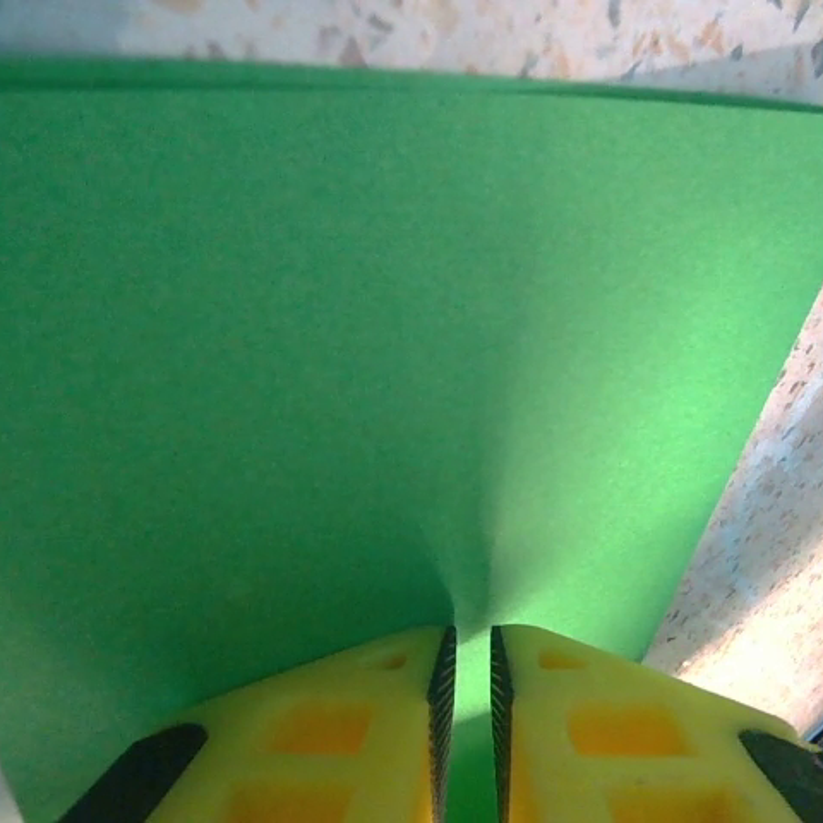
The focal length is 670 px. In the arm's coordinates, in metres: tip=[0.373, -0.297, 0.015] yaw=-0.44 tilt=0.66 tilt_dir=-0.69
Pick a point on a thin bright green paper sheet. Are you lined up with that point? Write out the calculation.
Thin bright green paper sheet: at (307, 364)
Going straight down, the gripper lands at: (458, 642)
Gap right in the image ~ -0.015 m
Gap up in the image ~ 0.053 m
Image right, in the arm's axes = (cos(yaw), sin(yaw)) = (cos(-0.44), sin(-0.44)) = (0.905, -0.426)
Image up, in the arm's axes = (-sin(yaw), cos(yaw)) = (0.426, 0.905)
Move = gap right * image right + gap up * image up = -0.015 * (0.905, -0.426) + 0.053 * (0.426, 0.905) = (0.009, 0.054) m
Target = tip + move = (0.373, -0.297) + (0.009, 0.054) = (0.382, -0.243) m
Distance to move = sqrt(0.009**2 + 0.054**2) = 0.055 m
Lined up (within 0.02 m)? 0.055 >= 0.02, so no
